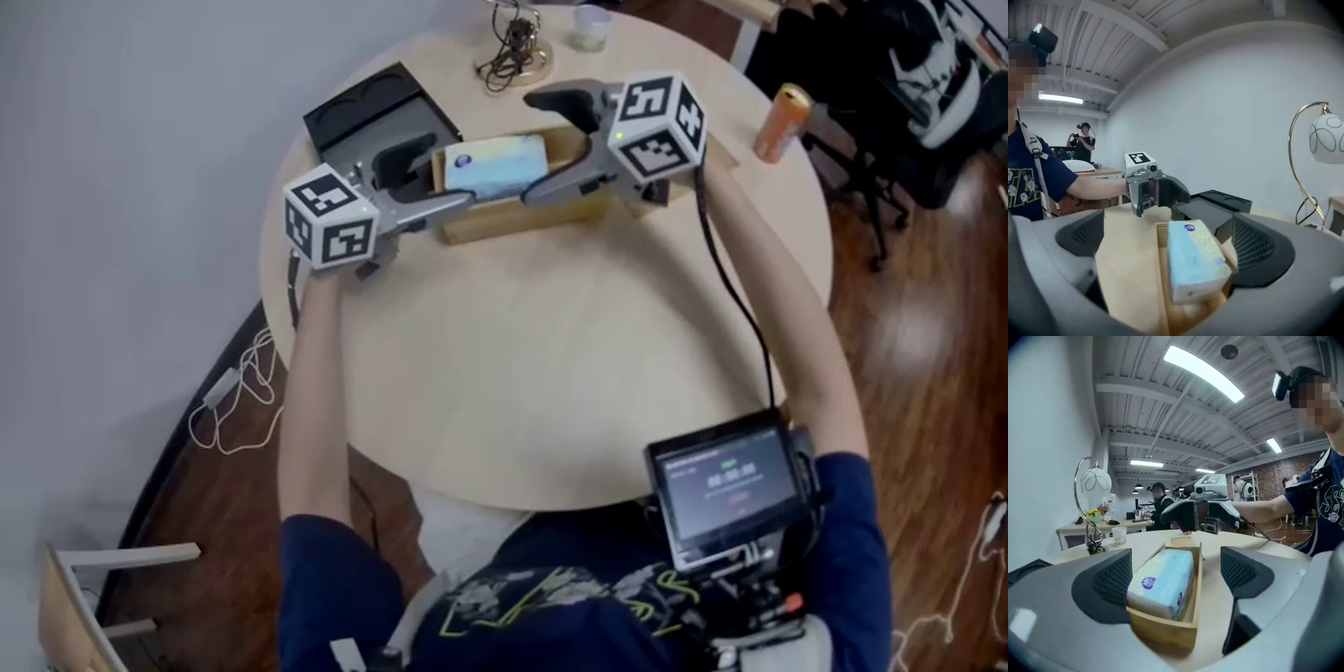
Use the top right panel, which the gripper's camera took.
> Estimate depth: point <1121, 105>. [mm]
1847 mm
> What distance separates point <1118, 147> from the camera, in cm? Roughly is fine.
200 cm
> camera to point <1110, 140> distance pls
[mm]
2315 mm
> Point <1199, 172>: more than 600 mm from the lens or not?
yes
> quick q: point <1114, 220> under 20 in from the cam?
yes
